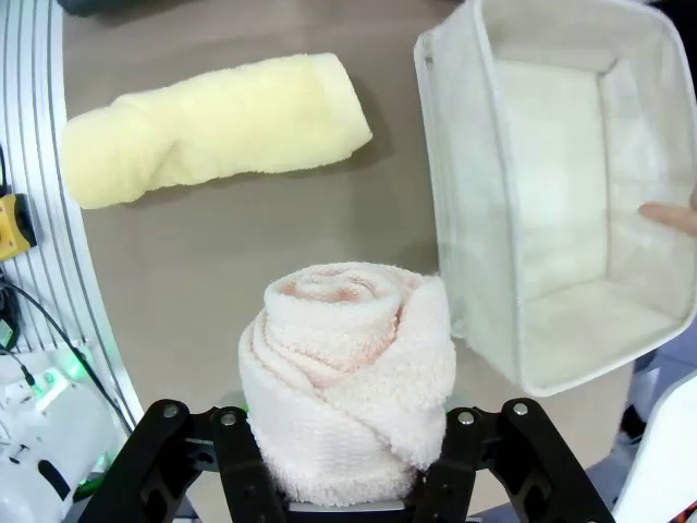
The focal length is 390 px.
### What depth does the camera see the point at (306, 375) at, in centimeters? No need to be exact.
9 centimeters.

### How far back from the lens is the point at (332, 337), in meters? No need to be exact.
0.10 meters.

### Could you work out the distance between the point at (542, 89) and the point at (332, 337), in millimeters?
346 millimeters.

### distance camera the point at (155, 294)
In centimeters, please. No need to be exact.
33 centimeters.

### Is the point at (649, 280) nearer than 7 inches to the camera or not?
No.

